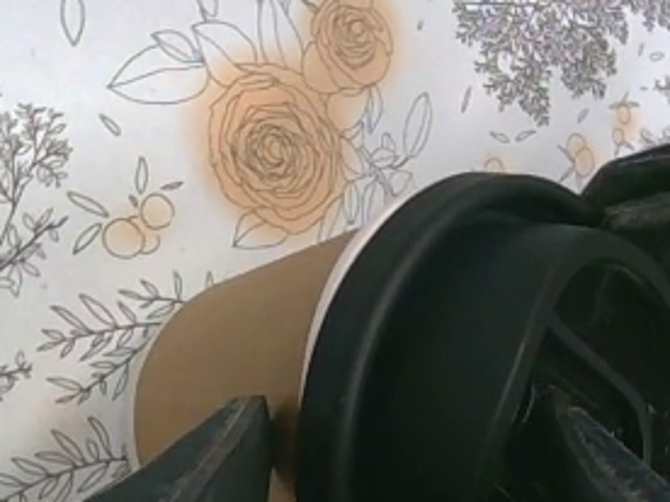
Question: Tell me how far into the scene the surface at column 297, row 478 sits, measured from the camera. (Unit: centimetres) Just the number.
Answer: 13.6

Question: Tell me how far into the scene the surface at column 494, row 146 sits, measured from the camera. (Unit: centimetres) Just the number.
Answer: 29.3

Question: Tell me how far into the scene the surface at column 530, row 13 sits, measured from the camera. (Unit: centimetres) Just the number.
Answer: 30.8

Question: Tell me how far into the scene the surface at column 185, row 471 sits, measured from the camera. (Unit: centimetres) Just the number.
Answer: 11.0

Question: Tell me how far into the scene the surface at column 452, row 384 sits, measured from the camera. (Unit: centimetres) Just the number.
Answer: 12.7

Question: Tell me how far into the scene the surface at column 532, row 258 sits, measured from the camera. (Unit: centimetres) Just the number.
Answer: 13.4

